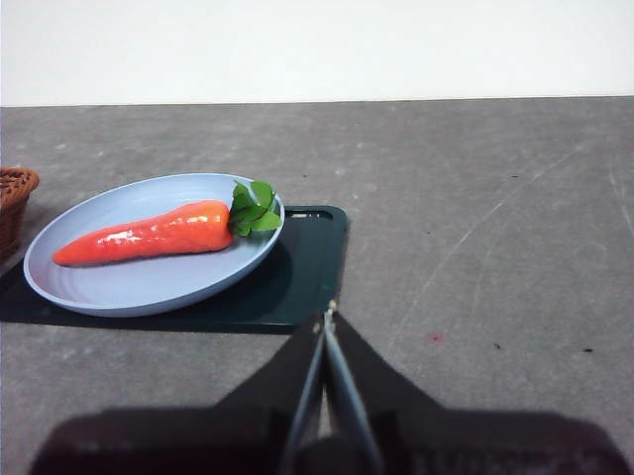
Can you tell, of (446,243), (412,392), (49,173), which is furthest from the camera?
(49,173)

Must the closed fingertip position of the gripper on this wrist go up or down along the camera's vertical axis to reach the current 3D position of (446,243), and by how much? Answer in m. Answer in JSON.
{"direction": "up", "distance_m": 0.023}

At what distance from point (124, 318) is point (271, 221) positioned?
0.416ft

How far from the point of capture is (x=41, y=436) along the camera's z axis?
0.795 ft

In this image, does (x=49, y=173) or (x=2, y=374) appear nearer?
(x=2, y=374)

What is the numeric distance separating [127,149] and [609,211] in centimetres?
56.8

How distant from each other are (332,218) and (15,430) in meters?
0.273

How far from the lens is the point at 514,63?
674 millimetres

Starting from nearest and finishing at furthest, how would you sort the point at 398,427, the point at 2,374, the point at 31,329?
the point at 398,427
the point at 2,374
the point at 31,329

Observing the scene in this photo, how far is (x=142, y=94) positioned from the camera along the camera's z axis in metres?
0.777

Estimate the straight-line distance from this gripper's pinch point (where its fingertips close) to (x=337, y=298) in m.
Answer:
0.201

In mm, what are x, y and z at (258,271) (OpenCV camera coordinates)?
(-53, 28, 351)

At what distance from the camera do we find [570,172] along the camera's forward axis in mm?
474

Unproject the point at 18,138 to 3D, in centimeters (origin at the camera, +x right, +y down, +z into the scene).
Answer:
(-45.6, -14.6, 66.6)

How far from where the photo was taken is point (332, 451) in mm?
96

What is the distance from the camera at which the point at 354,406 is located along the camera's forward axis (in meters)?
0.084

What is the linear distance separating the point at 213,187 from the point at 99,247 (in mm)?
121

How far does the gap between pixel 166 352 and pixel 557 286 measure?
27.4 centimetres

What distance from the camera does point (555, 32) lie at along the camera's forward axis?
64.2cm

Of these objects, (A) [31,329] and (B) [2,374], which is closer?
(B) [2,374]

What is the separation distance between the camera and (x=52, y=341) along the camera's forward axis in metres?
0.304

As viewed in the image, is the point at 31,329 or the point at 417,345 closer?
the point at 417,345

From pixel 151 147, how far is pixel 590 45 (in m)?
0.640

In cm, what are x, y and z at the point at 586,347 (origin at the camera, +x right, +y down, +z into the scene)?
(16.0, 6.8, 27.4)

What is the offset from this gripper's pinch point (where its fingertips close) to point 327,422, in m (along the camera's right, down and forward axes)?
(0.000, 0.067, 0.109)

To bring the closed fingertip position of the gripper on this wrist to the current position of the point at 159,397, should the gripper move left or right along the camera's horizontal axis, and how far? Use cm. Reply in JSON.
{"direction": "left", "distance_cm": 9.7}

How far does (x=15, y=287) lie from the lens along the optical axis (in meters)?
0.349
